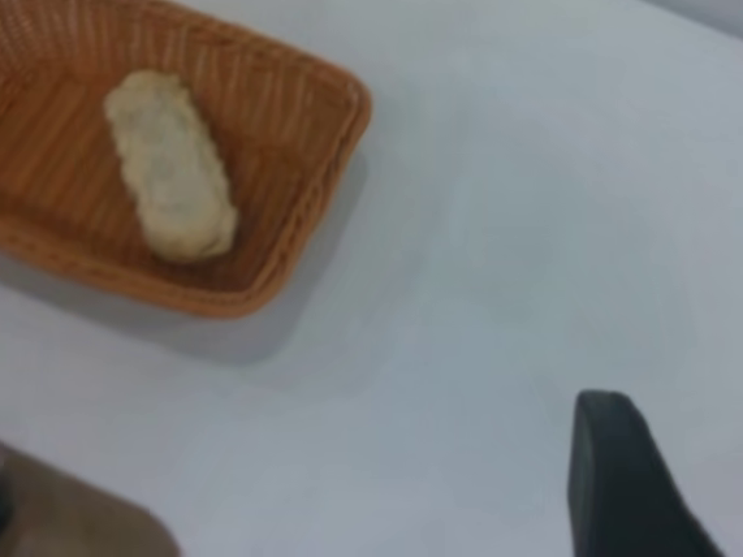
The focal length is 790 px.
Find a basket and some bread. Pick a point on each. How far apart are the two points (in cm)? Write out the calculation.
Basket: at (288, 115), depth ≈ 56.8 cm
Bread: at (172, 167), depth ≈ 52.2 cm
Difference across the image ≈ 8.2 cm
Depth difference = 56.8 - 52.2 = 4.6 cm
Distance = √(difference across the image² + depth difference²) = √(8.2² + 4.6²) = 9.4 cm
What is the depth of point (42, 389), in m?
0.509
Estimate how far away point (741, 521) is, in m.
0.519
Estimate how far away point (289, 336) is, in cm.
54.2
